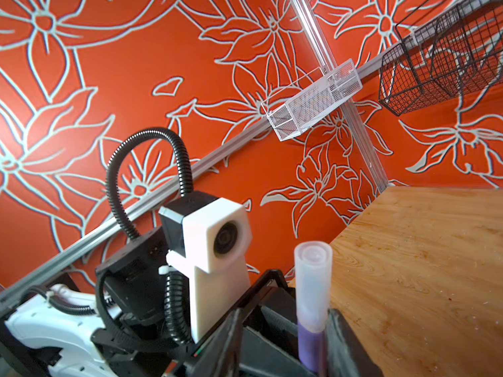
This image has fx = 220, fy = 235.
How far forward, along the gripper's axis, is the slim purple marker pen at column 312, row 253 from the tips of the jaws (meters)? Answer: It's 0.009 meters.
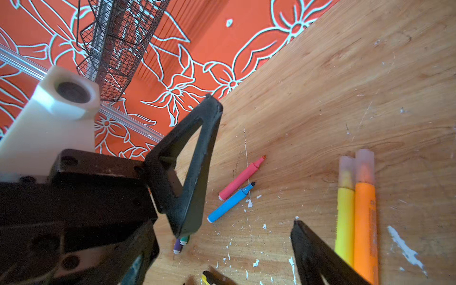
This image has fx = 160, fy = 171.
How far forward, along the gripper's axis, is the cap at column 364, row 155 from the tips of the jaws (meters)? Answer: It's 0.080 meters.
